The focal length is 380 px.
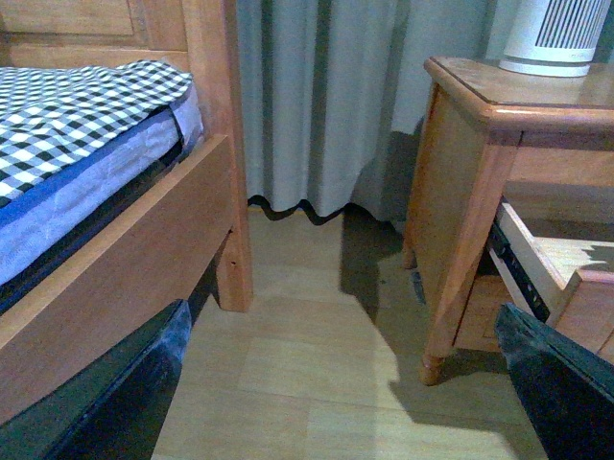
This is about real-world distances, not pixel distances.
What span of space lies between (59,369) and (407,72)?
33.94 inches

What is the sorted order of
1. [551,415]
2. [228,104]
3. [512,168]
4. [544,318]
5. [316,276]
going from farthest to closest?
[316,276], [228,104], [512,168], [544,318], [551,415]

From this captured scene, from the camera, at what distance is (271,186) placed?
1.12 m

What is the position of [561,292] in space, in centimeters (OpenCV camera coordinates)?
(23.2, 5.2, 34.5)

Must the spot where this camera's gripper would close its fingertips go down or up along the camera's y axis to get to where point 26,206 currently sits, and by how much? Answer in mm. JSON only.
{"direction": "up", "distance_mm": 42}

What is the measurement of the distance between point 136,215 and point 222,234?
0.781 ft

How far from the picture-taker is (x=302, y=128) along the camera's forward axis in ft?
3.37

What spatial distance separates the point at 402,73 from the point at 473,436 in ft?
2.44

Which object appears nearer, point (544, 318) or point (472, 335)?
point (544, 318)

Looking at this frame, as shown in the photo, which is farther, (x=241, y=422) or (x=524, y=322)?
(x=241, y=422)

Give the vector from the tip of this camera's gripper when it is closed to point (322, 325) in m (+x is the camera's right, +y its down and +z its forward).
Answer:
(0.026, 0.169, 0.709)

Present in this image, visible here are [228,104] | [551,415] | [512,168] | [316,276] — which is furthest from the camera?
[316,276]

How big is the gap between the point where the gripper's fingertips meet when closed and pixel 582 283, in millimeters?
313

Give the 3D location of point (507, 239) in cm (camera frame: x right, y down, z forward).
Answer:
(23.9, 0.4, 45.4)

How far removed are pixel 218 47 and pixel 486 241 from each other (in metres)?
0.45

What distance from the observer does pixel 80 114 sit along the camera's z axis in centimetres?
34.8

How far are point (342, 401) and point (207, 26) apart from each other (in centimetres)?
61.9

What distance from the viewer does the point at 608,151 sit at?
431 mm

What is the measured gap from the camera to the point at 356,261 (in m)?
1.01

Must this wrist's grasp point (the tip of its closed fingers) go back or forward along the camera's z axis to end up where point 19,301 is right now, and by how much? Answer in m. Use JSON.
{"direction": "forward", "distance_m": 0.163}

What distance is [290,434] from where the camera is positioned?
0.61m

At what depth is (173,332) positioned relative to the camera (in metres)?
0.09

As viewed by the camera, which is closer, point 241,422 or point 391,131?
point 241,422

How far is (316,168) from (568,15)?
65.9cm

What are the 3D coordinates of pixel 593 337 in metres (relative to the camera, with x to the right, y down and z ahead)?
(0.263, 0.094, 0.348)

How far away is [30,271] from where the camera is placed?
28.2 centimetres

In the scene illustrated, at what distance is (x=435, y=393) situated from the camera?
671mm
